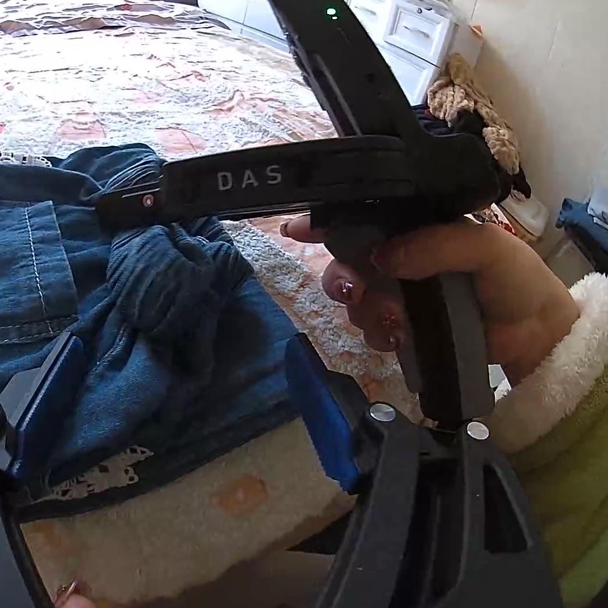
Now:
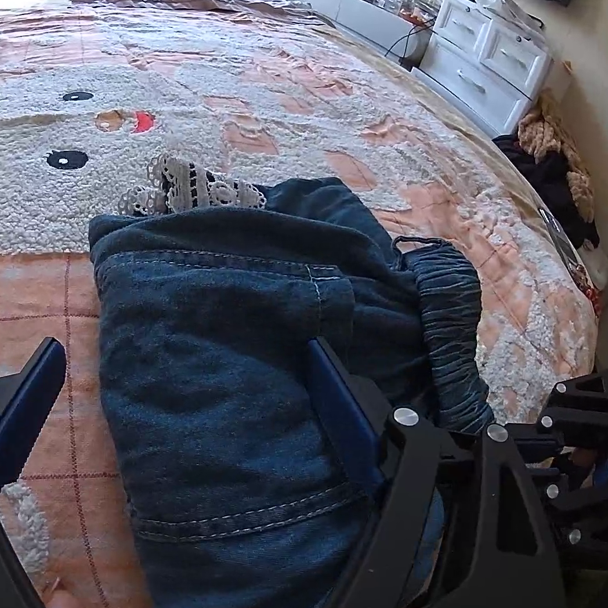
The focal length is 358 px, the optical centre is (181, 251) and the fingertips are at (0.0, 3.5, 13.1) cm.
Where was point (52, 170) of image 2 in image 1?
out of view
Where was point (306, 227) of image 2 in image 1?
[32, 171]
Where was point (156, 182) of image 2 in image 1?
out of view
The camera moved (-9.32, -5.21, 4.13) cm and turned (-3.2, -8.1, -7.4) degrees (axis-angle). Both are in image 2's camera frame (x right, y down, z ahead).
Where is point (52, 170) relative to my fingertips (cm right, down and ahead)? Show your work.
In image 1: out of view, so can't triangulate
Estimated depth ≈ 23.5 cm
Right of the camera ≈ -9.1 cm
Down from the camera ≈ -5.7 cm
Offset = (right, down, depth) − fingertips = (-9.1, -5.7, 23.5) − (0.0, 3.5, 13.1) = (-9.1, -9.2, 10.4) cm
Between the fingers? no
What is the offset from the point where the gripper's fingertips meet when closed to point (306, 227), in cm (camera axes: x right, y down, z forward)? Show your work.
In image 1: (32, 171)
Lens distortion: too large to triangulate
Estimated depth ≈ 14.0 cm
Right of the camera ≈ 5.1 cm
Down from the camera ≈ -1.0 cm
Offset = (right, down, depth) − fingertips = (5.1, -1.0, 14.0) − (0.0, 3.5, 13.1) = (5.1, -4.5, 0.9) cm
Between the fingers? no
